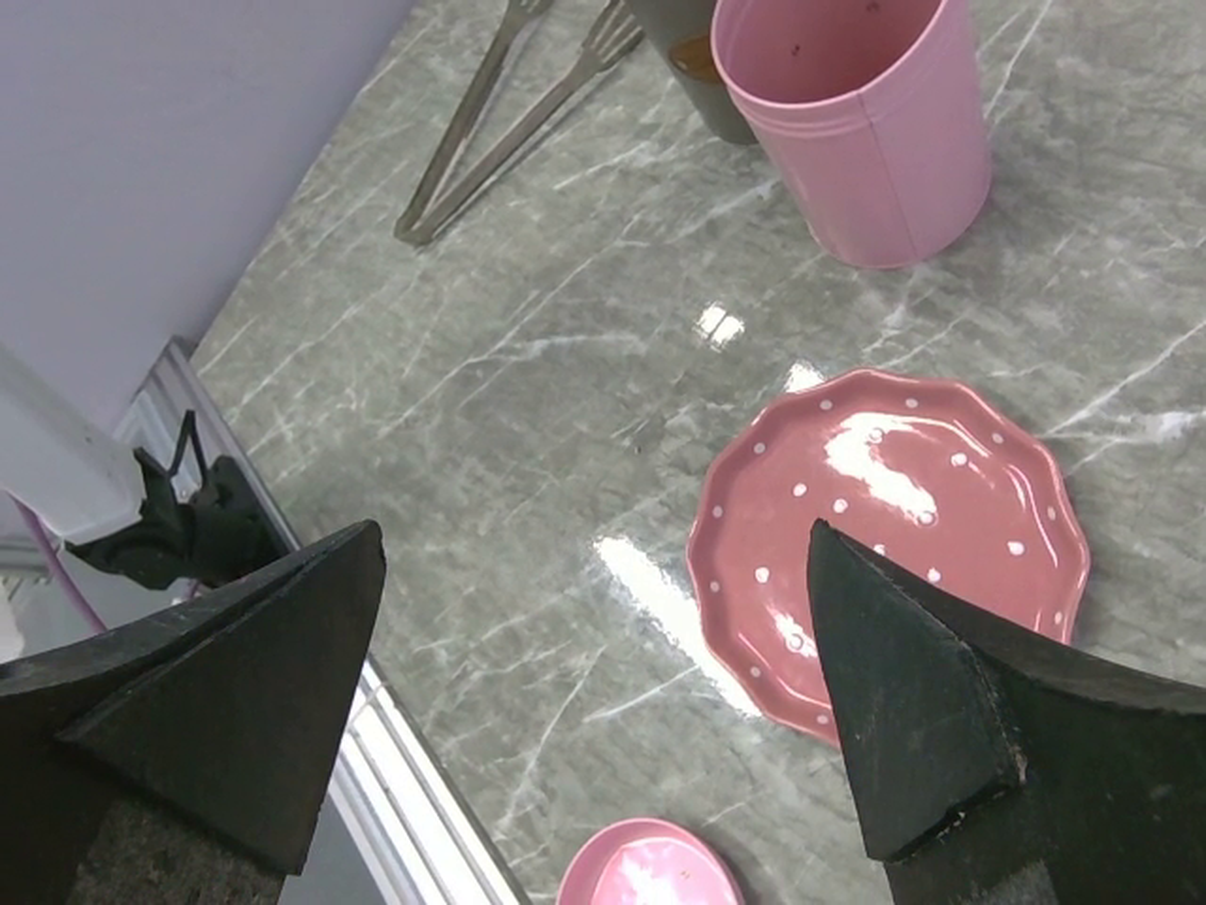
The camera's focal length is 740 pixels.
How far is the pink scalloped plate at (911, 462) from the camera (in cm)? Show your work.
Actual span ≈ 19.4 cm
Edge pixels: (701, 618), (1054, 462)
Span in pixels = √((1054 - 701)² + (618 - 462)²) = 386 px
Depth = focal length · actual span / span in pixels = 740 · 19.4 / 386 = 37.2 cm
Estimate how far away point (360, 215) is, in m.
0.694
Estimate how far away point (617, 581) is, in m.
0.472
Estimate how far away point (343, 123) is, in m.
0.744
